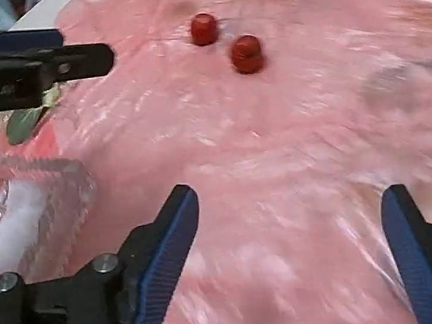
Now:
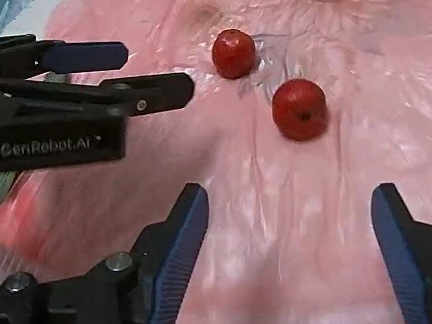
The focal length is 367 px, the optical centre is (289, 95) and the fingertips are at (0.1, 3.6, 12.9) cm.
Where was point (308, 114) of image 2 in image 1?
[252, 54]
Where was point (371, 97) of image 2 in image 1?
[293, 47]
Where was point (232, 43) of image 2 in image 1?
[203, 21]
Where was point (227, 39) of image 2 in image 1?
[200, 19]
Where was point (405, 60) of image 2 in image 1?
[319, 25]
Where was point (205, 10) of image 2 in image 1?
[182, 6]
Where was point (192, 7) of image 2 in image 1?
[173, 4]
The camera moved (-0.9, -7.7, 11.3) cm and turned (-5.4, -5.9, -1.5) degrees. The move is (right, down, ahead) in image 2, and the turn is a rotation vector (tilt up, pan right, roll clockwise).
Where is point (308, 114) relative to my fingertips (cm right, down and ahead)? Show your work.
Match in image 1: (252, 54)
Lens distortion: small
With the camera's turn undone = (252, 54) rotated by (5.4, 5.9, 1.5) degrees = (291, 18)
Parallax in y = 18 - 114 = -96 px
Pixels from centre = 18 - 95 = -77 px
Depth = (focal length * move down - pixels from centre * move ahead) / parallax = (367 * (-7.7) - (-77) * 11.3) / (-96) = (-2825.9 - (-870.1)) / (-96) = -1955.8 / (-96) = 20.4 cm
Right of the camera = (x - centre x) * depth / focal length = (308 - 289) * 20.4 / 367 = 1.1 cm
Down from the camera = (y - centre y) * depth / focal length = (114 - 95) * 20.4 / 367 = 1.1 cm
From the fingertips = (right, down, depth) - fingertips = (1.1, 1.1, 20.4) - (0.1, 3.6, 12.9) = (1.0, -2.5, 7.5) cm
If I closed now, would that point be between the fingertips? no
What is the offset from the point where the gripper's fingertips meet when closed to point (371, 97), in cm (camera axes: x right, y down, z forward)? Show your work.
Match in image 1: (293, 47)
Lens distortion: small
With the camera's turn undone = (293, 47) rotated by (5.4, 5.9, 1.5) degrees = (333, 11)
Parallax in y = 11 - 97 = -86 px
Pixels from centre = 11 - 95 = -84 px
Depth = (focal length * move down - pixels from centre * move ahead) / parallax = (367 * (-7.7) - (-84) * 11.3) / (-86) = (-2825.9 - (-949.2)) / (-86) = -1876.7 / (-86) = 21.8 cm
Right of the camera = (x - centre x) * depth / focal length = (371 - 289) * 21.8 / 367 = 4.9 cm
Down from the camera = (y - centre y) * depth / focal length = (97 - 95) * 21.8 / 367 = 0.1 cm
From the fingertips = (right, down, depth) - fingertips = (4.9, 0.1, 21.8) - (0.1, 3.6, 12.9) = (4.8, -3.5, 8.9) cm
If I closed now, would that point be between the fingertips? no
